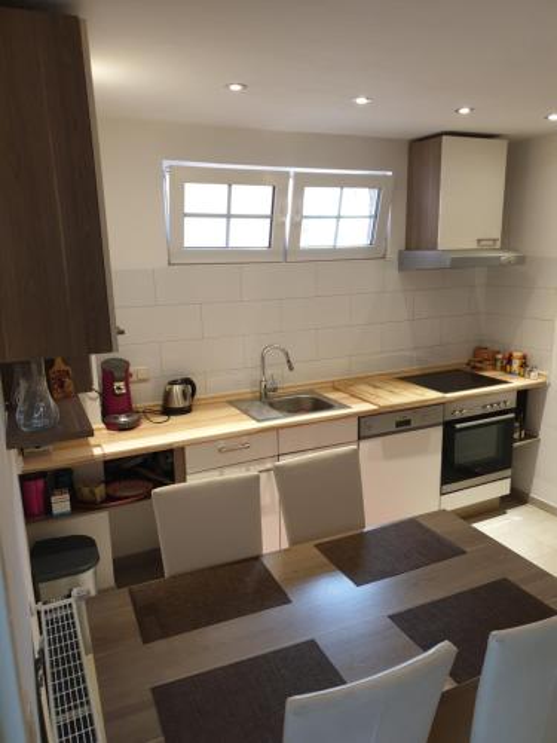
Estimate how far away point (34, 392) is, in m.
1.696
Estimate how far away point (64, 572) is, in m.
2.584
